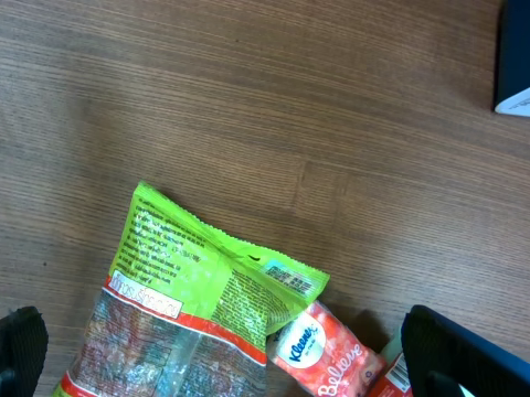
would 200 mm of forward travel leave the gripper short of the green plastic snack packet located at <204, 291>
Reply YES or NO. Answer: NO
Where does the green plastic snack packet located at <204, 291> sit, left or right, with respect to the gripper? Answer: Left!
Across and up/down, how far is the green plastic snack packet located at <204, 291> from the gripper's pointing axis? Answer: Left 13 mm; down 77 mm
